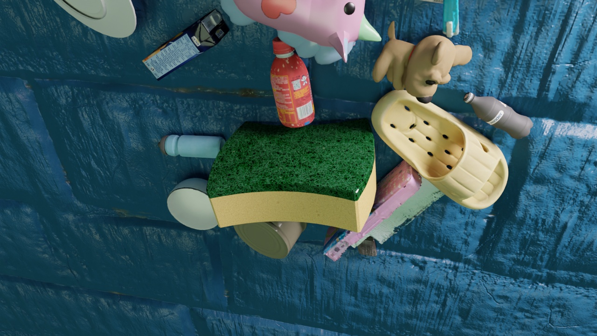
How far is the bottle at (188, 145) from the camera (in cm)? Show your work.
Opposite edges: (159, 144), (221, 147)
Real size: about 11.6 cm
Apparent size = sqrt((221 - 159)^2 + (147 - 144)^2) = 62 px
Focal length: about 430 px
Depth = focal length * real size / apparent size = 430 * 11.6 / 62 = 80.5 cm
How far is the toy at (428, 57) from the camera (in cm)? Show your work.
Opposite edges: (388, 28), (469, 60)
Real size: about 12.3 cm
Apparent size = sqrt((469 - 388)^2 + (60 - 28)^2) = 87 px
Depth = focal length * real size / apparent size = 430 * 12.3 / 87 = 60.8 cm
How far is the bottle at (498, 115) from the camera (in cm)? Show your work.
Opposite edges: (464, 96), (529, 132)
Real size: about 11.3 cm
Apparent size = sqrt((529 - 464)^2 + (132 - 96)^2) = 74 px
Depth = focal length * real size / apparent size = 430 * 11.3 / 74 = 65.7 cm
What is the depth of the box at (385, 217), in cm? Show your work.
Opposite edges: (324, 255), (422, 178)
Real size: about 22.5 cm
Apparent size = sqrt((422 - 324)^2 + (255 - 178)^2) = 125 px
Depth = focal length * real size / apparent size = 430 * 22.5 / 125 = 77.4 cm
